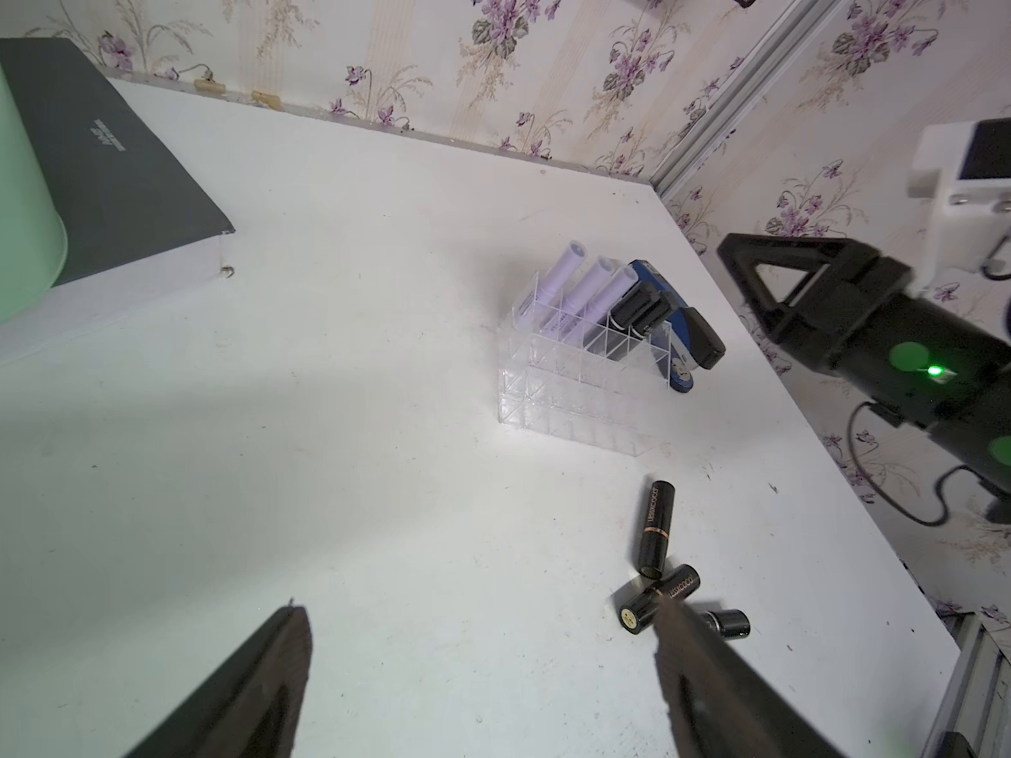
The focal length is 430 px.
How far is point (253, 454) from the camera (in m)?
0.25
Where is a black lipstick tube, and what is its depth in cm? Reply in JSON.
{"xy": [657, 517], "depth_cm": 35.5}
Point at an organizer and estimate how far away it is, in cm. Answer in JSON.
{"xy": [580, 380], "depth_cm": 41.2}
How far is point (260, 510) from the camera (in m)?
0.24
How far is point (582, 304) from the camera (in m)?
0.35
